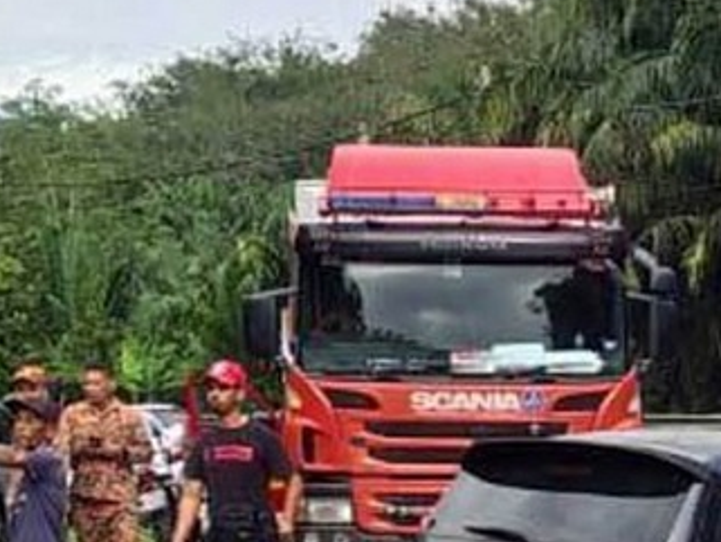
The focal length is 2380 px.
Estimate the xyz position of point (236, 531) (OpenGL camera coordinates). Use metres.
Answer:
(-0.64, -1.36, -12.43)

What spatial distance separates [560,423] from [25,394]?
17.8ft

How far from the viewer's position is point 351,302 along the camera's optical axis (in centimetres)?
1740

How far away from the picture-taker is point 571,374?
17114mm

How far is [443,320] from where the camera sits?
17.3m

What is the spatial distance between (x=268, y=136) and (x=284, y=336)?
2189 inches

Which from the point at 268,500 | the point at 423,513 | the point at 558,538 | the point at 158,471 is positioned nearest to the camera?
the point at 558,538

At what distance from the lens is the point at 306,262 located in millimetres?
17473

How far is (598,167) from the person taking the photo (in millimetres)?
49987

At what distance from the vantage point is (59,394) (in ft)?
43.2

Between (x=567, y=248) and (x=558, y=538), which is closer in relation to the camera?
(x=558, y=538)

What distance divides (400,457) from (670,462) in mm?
6569

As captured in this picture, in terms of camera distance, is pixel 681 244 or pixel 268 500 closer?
pixel 268 500

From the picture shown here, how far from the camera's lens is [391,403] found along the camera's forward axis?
16817 millimetres

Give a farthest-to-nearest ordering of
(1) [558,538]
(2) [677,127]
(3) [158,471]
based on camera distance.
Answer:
(2) [677,127] → (3) [158,471] → (1) [558,538]

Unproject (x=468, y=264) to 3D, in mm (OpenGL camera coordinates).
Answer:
(772, 47, -17471)

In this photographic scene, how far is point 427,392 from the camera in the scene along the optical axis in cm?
1683

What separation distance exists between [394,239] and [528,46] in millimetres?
39128

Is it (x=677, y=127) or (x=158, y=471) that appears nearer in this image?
(x=158, y=471)

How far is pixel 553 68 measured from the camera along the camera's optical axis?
52.2 m

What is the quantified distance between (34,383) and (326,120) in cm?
5850

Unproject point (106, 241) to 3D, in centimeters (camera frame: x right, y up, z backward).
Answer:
(-581, 68, -5463)

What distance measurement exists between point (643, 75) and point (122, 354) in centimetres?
1250
